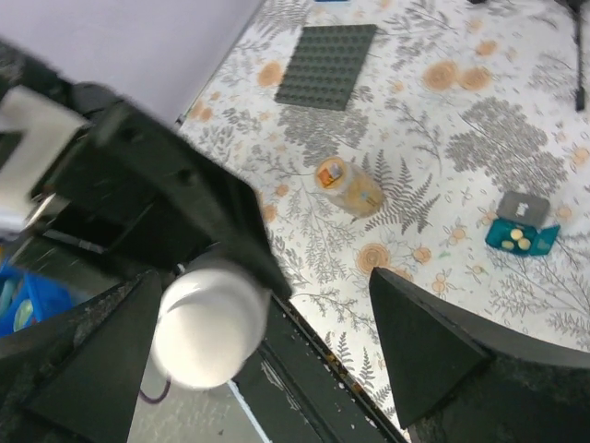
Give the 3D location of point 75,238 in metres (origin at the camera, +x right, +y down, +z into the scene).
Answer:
(-0.122, 0.009, 0.213)

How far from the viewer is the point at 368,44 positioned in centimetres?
56.2

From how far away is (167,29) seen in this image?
71.7 centimetres

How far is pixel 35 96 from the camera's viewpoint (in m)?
0.18

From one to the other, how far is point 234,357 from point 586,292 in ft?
1.16

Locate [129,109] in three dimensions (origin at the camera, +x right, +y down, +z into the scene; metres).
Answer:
(-0.074, -0.050, 0.173)

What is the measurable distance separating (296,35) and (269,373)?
51.6 centimetres

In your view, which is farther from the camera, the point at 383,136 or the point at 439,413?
the point at 383,136

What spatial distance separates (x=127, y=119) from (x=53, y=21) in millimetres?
592

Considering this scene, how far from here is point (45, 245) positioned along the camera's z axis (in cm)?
18.4

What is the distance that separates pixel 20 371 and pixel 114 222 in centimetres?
17.1

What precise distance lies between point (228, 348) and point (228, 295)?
0.072ft

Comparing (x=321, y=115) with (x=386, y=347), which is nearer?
(x=386, y=347)

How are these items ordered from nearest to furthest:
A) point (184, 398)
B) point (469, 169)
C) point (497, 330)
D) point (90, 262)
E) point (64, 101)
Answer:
point (497, 330) → point (90, 262) → point (64, 101) → point (469, 169) → point (184, 398)

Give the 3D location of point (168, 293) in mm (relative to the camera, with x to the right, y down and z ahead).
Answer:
(-58, 33, 179)

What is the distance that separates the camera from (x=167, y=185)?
7.52 inches

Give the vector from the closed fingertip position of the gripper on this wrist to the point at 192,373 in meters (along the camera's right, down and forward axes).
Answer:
(-0.031, 0.043, 0.013)

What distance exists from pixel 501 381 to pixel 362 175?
0.39m

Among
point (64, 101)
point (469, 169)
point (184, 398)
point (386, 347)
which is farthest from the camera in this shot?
point (184, 398)

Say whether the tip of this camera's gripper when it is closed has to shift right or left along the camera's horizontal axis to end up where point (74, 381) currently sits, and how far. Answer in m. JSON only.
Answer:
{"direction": "left", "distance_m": 0.035}

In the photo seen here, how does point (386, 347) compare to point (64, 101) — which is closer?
point (386, 347)

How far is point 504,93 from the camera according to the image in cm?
45.3

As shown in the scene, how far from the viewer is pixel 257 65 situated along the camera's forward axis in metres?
0.68

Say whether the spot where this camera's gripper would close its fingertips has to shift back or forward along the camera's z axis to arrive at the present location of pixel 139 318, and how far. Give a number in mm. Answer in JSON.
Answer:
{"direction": "back", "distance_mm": 27}

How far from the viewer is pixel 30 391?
6.5cm

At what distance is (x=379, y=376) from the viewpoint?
1.453ft

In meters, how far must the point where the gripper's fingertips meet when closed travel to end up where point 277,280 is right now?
0.06
